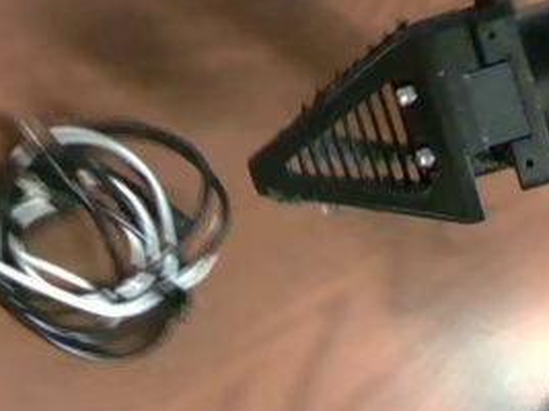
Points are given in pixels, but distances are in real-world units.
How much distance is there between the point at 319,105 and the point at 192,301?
0.205 metres

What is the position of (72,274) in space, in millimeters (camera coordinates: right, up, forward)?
(-105, -35, 353)

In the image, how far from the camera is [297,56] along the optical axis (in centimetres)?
54.1

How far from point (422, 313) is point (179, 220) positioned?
225 millimetres

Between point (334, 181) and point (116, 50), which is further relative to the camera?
point (116, 50)

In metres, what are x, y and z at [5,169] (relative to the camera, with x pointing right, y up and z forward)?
(-0.138, 0.019, 0.343)

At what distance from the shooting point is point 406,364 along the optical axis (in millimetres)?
497

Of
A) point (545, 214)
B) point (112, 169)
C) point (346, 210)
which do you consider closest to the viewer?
point (112, 169)

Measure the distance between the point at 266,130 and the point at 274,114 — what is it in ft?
0.061

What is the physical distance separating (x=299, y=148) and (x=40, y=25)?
0.775 ft

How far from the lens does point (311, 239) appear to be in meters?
0.479

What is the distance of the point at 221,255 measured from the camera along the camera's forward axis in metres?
0.422

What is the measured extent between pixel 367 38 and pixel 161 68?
250mm

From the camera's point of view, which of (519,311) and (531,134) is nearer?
(531,134)

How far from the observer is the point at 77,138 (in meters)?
0.367

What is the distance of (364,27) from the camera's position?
622 millimetres

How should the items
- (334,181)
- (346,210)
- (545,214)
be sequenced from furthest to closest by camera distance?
(545,214) > (346,210) > (334,181)

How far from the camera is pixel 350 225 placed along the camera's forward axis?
0.511 meters

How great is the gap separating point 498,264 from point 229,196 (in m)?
0.310

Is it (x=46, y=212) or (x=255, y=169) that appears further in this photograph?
(x=46, y=212)

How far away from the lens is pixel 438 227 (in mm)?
586

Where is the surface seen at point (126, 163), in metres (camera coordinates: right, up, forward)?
(-0.086, 0.025, 0.389)

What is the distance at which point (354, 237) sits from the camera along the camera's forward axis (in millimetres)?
510
